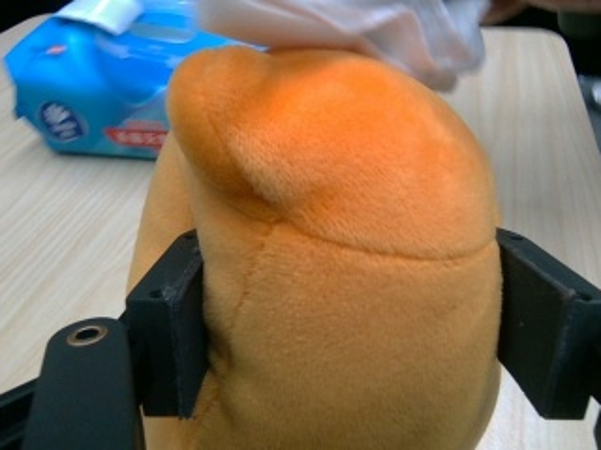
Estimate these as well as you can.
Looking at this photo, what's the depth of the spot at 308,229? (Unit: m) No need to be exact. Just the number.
0.06
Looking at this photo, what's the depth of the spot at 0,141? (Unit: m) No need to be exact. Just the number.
0.32
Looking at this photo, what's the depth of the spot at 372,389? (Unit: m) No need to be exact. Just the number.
0.06
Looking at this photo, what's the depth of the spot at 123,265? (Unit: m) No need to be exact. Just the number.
0.22
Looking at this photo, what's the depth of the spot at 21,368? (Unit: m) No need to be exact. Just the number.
0.19
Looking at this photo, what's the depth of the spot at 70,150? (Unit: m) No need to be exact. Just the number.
0.29
